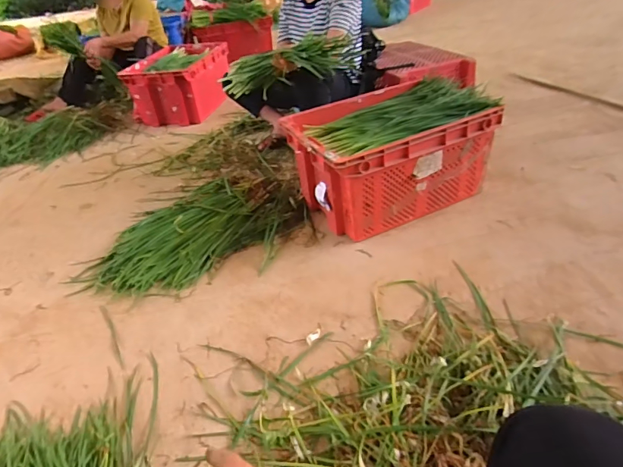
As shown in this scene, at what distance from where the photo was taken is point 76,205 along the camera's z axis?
1692 millimetres

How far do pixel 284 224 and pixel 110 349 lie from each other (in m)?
0.619

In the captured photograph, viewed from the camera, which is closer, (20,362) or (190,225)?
(20,362)

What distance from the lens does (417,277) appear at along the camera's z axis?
3.814ft

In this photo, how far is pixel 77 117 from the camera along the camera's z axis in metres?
2.283

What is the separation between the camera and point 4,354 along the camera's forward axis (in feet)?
3.547

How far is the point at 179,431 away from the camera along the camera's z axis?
865 millimetres

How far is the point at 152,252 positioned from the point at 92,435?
54.6 centimetres

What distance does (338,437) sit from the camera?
0.790m

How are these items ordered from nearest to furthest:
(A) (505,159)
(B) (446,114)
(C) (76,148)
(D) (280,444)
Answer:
(D) (280,444) < (B) (446,114) < (A) (505,159) < (C) (76,148)

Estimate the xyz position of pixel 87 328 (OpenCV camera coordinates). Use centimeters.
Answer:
(-60.1, 25.6, 112.8)

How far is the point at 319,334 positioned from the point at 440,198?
24.87 inches

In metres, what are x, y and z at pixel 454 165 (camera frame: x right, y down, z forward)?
(0.442, -0.209, 1.320)

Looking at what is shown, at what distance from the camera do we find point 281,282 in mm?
1209

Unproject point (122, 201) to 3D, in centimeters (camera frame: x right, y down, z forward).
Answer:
(-75.4, -12.8, 167.9)

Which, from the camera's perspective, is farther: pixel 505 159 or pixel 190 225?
pixel 505 159

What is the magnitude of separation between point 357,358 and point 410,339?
13.6cm

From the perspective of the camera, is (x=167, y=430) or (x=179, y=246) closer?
(x=167, y=430)

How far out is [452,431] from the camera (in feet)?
2.463

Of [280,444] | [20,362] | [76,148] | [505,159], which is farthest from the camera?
[76,148]

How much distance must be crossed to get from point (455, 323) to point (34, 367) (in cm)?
103.9

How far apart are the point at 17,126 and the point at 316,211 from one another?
5.980 feet

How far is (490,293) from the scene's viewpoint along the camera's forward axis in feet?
3.507
